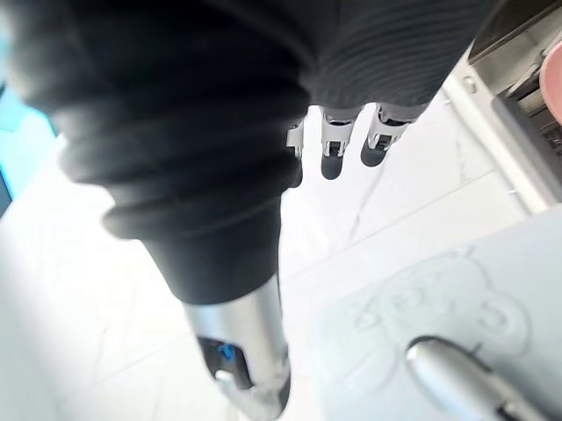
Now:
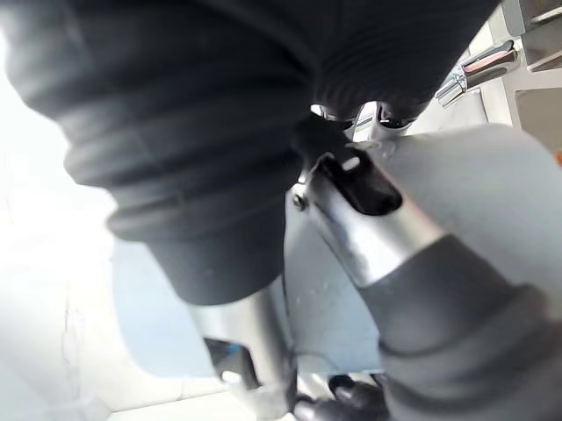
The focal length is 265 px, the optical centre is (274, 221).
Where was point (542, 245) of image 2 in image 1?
out of view
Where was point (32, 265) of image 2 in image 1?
[129, 391]
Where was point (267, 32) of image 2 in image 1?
on the gripper
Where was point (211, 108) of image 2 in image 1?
on the gripper
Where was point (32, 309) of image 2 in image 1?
out of view
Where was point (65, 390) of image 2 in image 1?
out of view
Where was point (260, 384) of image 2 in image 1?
on the gripper
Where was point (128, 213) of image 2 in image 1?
on the gripper
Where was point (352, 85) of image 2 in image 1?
on the gripper
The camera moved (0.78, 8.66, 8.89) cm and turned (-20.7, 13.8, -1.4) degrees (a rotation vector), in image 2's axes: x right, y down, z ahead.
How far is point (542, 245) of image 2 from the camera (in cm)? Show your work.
Match in image 1: out of view, so can't triangulate
Depth by eye ≈ 7.5 cm
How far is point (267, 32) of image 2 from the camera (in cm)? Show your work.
Match in image 1: it moves with the camera, so can't triangulate
Depth by eye ≈ 4.5 cm
